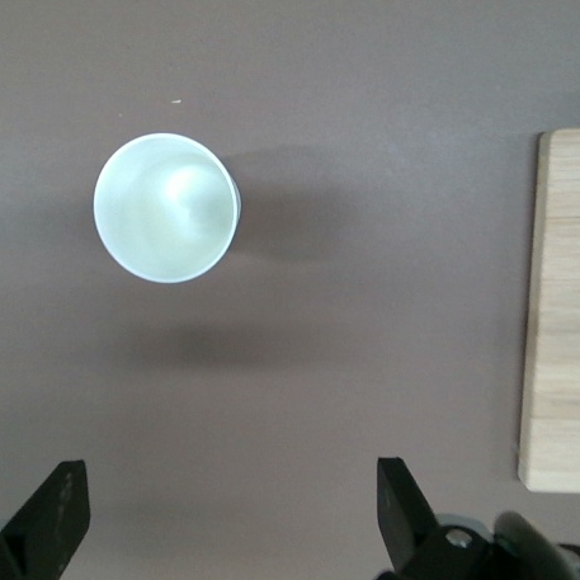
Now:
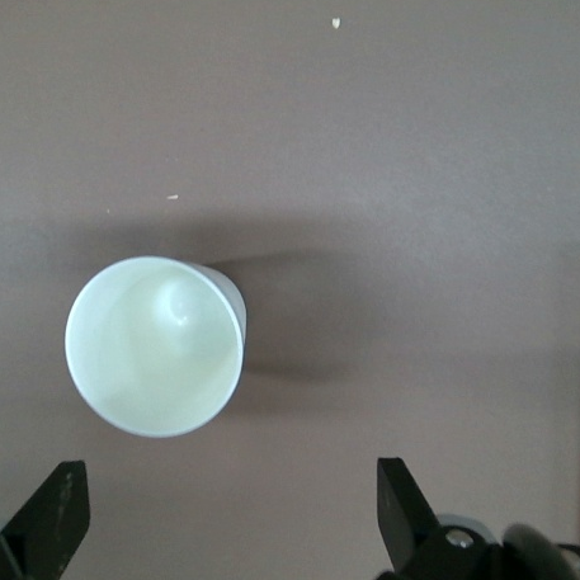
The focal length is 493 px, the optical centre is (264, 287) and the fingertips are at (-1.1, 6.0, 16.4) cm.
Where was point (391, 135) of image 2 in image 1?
[364, 42]
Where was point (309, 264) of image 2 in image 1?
[293, 159]
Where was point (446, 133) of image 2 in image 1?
[410, 40]
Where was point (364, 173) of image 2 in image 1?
[341, 76]
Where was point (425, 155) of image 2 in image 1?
[393, 59]
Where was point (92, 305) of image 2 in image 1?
[117, 176]
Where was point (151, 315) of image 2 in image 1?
[163, 203]
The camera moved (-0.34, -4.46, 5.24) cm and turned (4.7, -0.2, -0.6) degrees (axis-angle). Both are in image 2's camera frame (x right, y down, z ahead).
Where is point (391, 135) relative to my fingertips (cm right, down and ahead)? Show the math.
Match in image 1: (364, 42)
Lens distortion: small
Without the rotation = (364, 42) rotated by (-4.7, 0.2, 0.6) degrees = (364, 91)
Shift in y = 91 - 135 = -44 px
Pixels from centre = 91 - 287 = -196 px
Depth = (focal length * move down - pixels from centre * move ahead) / shift = (493 * (-4.46) - (-196) * 5.24) / (-44) = (-2198.78 - (-1027.04)) / (-44) = -1171.74 / (-44) = 26.6 cm
Right of the camera = (x - centre x) * depth / focal length = (391 - 264) * 26.6 / 493 = 6.9 cm
Down from the camera = (y - centre y) * depth / focal length = (135 - 287) * 26.6 / 493 = -8.2 cm
Offset = (right, down, depth) - fingertips = (6.9, -8.2, 26.6) - (-1.1, 6.0, 16.4) = (8.0, -14.2, 10.2) cm
If I closed now, would that point be between the fingertips? no
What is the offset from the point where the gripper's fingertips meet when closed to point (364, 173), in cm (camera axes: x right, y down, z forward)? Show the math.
Match in image 1: (341, 76)
Lens distortion: small
Without the rotation = (341, 76) rotated by (-4.7, 0.2, 0.6) degrees = (342, 123)
Shift in y = 123 - 173 = -50 px
Pixels from centre = 123 - 287 = -164 px
Depth = (focal length * move down - pixels from centre * move ahead) / shift = (493 * (-4.46) - (-164) * 5.24) / (-50) = (-2198.78 - (-859.36)) / (-50) = -1339.42 / (-50) = 26.8 cm
Right of the camera = (x - centre x) * depth / focal length = (364 - 264) * 26.8 / 493 = 5.4 cm
Down from the camera = (y - centre y) * depth / focal length = (173 - 287) * 26.8 / 493 = -6.2 cm
Offset = (right, down, depth) - fingertips = (5.4, -6.2, 26.8) - (-1.1, 6.0, 16.4) = (6.5, -12.2, 10.4) cm
If I closed now, would that point be between the fingertips? no
